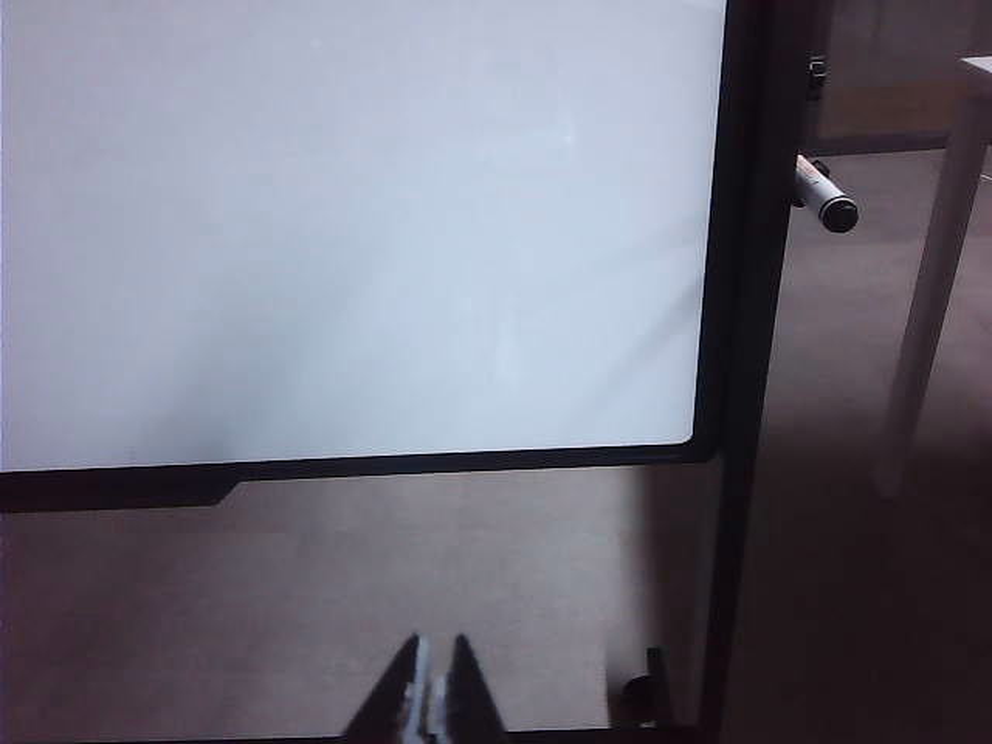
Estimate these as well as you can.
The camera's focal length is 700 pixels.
**Suppose you drive the end effector forward by 0.6 m. Would you still come up short of the black cap at (839,216)?
(A) Yes
(B) No**
B

**Does the black cap at (839,216) sit on the left-hand side of the gripper in this picture?
(A) No
(B) Yes**
A

